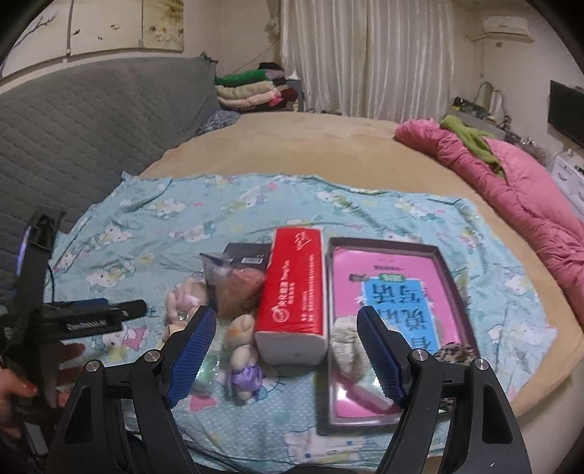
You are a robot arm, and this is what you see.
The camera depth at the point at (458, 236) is 46 cm.
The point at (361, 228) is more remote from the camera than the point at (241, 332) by 26 cm.
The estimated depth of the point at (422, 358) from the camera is 7 cm.
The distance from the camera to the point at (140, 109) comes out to 76 cm.
